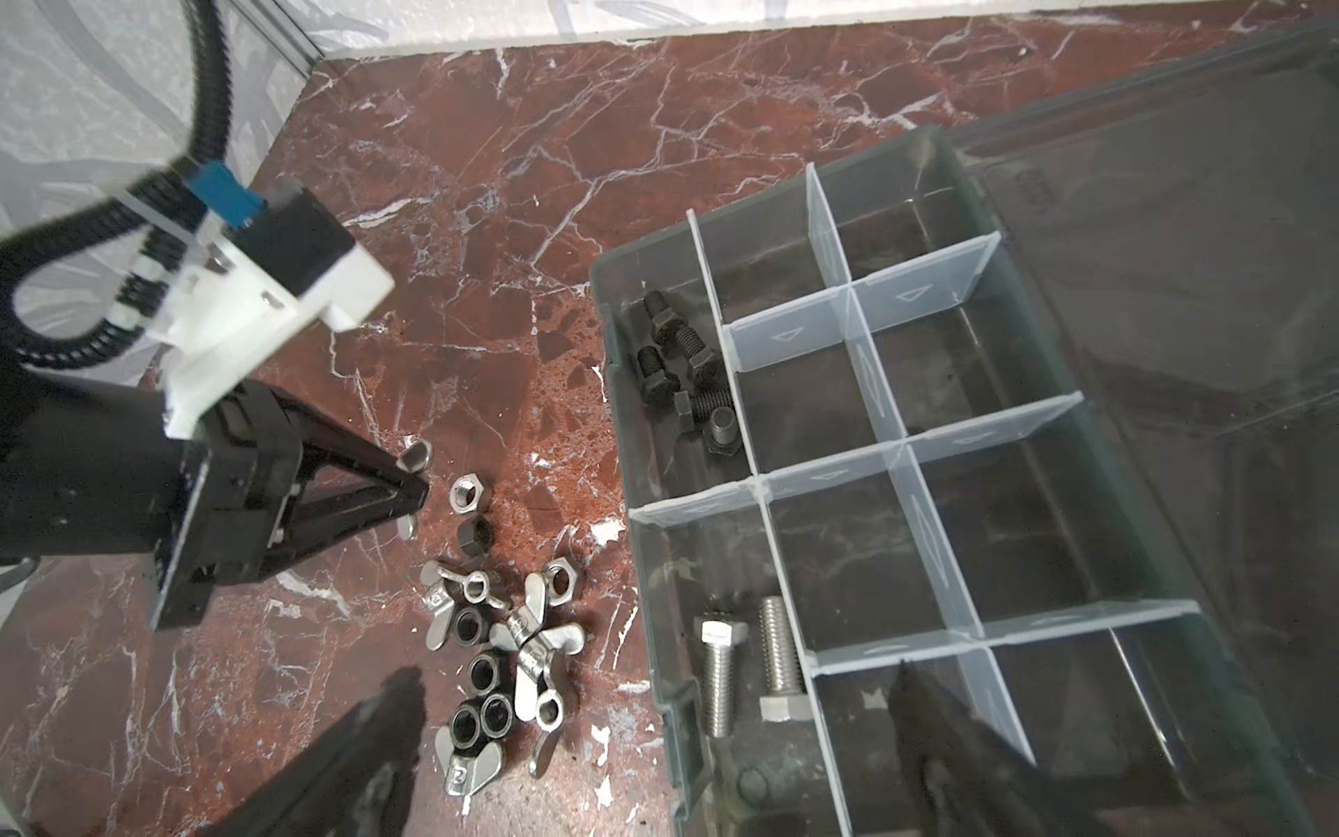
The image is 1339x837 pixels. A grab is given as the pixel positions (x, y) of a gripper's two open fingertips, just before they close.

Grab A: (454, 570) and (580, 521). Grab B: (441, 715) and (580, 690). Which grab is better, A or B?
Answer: B

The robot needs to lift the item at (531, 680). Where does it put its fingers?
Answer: [[460, 665], [597, 628]]

